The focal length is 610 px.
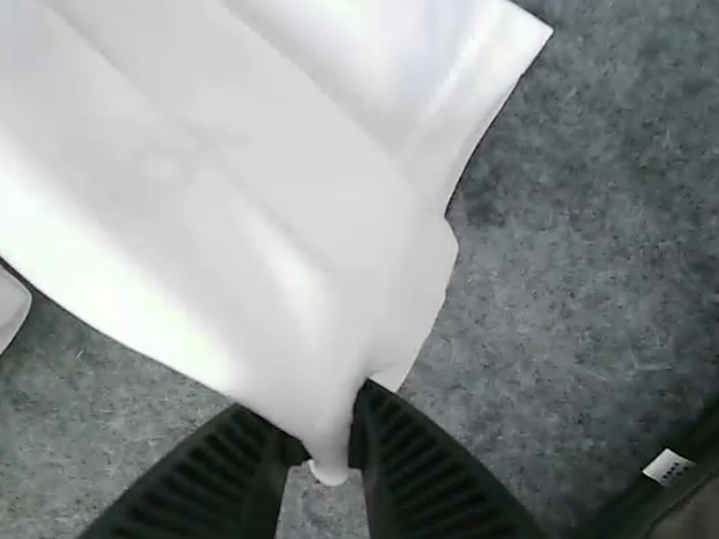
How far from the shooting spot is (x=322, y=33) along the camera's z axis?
0.171 m

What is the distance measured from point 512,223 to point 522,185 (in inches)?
0.50

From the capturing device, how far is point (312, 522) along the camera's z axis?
9.49 inches

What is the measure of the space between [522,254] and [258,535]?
0.450ft

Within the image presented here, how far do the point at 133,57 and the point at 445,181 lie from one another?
3.66 inches

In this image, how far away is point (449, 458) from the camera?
10.0 cm

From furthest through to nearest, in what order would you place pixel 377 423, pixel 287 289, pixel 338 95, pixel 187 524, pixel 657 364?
1. pixel 657 364
2. pixel 338 95
3. pixel 287 289
4. pixel 377 423
5. pixel 187 524

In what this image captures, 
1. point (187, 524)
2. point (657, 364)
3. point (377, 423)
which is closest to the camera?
point (187, 524)

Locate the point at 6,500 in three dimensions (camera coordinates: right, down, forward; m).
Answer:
(-0.139, 0.091, 0.239)

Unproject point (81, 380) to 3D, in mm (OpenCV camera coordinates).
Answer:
(-100, 40, 220)

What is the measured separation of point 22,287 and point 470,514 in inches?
6.94

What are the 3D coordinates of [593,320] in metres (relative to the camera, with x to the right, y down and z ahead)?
(0.082, 0.018, 0.211)

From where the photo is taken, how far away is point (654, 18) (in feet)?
0.585

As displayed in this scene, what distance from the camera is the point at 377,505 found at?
9.6cm

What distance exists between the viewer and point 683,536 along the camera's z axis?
0.698 feet

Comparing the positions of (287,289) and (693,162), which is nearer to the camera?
(287,289)

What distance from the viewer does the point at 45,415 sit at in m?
0.225

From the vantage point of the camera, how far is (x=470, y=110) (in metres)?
0.178

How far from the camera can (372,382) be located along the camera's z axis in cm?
13.0

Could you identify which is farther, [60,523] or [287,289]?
[60,523]

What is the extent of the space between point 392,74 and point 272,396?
0.098 metres

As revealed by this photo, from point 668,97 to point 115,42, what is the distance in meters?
0.158

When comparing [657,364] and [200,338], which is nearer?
[200,338]
